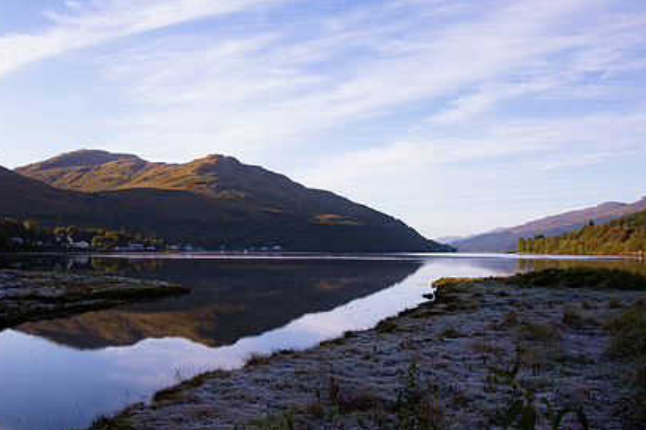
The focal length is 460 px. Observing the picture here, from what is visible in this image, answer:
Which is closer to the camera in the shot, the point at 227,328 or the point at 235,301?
the point at 227,328

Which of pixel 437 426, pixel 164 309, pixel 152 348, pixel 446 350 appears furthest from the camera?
pixel 164 309

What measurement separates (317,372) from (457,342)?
5174 mm

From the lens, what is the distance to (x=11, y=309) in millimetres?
22616

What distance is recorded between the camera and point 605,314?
1720 centimetres

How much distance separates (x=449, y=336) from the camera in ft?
51.1

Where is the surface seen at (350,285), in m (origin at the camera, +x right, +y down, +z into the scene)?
(2.56, 7.25, 47.28)

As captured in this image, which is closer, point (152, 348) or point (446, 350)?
point (446, 350)

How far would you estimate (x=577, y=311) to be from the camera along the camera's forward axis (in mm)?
18762

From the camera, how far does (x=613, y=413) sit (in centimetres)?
680

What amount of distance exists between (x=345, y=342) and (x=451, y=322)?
200 inches

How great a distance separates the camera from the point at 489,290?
31244mm

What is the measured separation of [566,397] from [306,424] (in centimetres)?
412

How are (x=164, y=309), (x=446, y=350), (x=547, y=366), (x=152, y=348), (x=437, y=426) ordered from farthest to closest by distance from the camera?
(x=164, y=309) → (x=152, y=348) → (x=446, y=350) → (x=547, y=366) → (x=437, y=426)

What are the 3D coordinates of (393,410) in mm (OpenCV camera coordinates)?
(1047, 3034, 7291)

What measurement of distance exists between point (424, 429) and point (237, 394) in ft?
22.0

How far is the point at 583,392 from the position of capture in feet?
24.9

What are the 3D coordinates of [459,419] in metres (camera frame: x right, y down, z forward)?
(1.86, 2.88, 6.72)

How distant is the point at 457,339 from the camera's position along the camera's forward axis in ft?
49.1

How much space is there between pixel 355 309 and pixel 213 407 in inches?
875

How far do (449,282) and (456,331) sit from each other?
29483mm

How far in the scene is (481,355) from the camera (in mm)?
11664

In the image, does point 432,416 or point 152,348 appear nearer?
point 432,416
